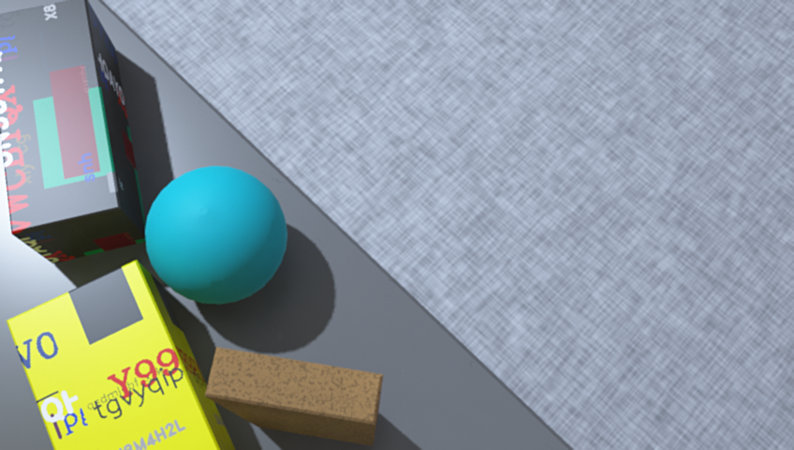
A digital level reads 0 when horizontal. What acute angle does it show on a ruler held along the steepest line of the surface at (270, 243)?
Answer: approx. 62°
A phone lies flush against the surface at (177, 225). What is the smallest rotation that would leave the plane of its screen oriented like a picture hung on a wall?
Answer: approx. 67°
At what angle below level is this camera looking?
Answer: approx. 71°
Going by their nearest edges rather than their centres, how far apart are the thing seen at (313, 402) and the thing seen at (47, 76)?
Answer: approx. 87 mm
